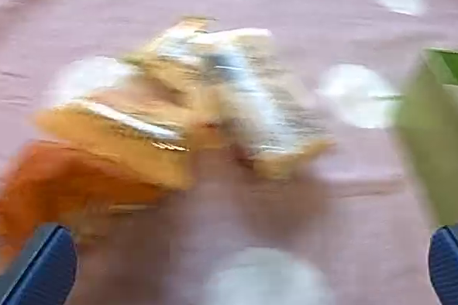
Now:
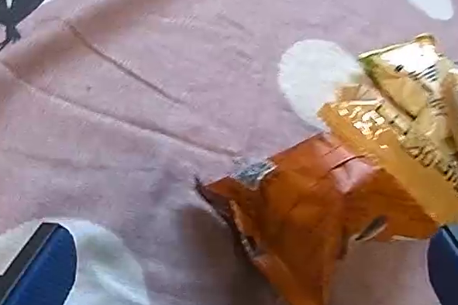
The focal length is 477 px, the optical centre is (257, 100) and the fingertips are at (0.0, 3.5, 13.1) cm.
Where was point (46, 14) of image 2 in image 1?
out of view
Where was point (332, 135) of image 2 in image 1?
[40, 138]
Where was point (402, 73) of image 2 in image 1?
[160, 60]
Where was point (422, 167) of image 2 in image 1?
[126, 139]
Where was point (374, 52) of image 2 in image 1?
[135, 50]
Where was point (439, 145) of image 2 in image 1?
[181, 112]
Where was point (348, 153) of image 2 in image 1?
[50, 148]
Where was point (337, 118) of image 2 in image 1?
[49, 122]
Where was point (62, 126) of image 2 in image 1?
out of view
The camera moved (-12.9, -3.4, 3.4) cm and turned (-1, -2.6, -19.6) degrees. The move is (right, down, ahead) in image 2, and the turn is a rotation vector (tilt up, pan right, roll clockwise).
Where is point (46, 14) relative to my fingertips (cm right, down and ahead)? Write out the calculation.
Same point in image 1: out of view, so can't triangulate
Depth by eye ≈ 21.9 cm
Right of the camera ≈ -10.5 cm
Down from the camera ≈ -4.3 cm
Offset = (right, down, depth) - fingertips = (-10.5, -4.3, 21.9) - (0.0, 3.5, 13.1) = (-10.5, -7.8, 8.8) cm
Would the fingertips close on that exact spot? no
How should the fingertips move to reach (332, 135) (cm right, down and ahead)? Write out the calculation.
Same point in image 1: (40, 138)
Lens distortion: noticeable, but triangulation still works here
With the camera's turn undone = (40, 138) rotated by (1, 2.6, 19.6) degrees = (66, 59)
Shift in x = 66 - 332 = -266 px
Pixels from centre = 66 - 257 = -191 px
Depth = (focal length · move right - pixels from centre · move ahead) / shift = (477 · (-12.9) - (-191) · 3.4) / (-266) = (-6153.3 - (-649.4)) / (-266) = -5503.9 / (-266) = 20.7 cm
Right of the camera = (x - centre x) · depth / focal length = (332 - 257) · 20.7 / 477 = 3.3 cm
Down from the camera = (y - centre y) · depth / focal length = (135 - 100) · 20.7 / 477 = 1.5 cm
Offset = (right, down, depth) - fingertips = (3.3, 1.5, 20.7) - (0.0, 3.5, 13.1) = (3.3, -2.0, 7.6) cm
Would the fingertips close on that exact spot? no
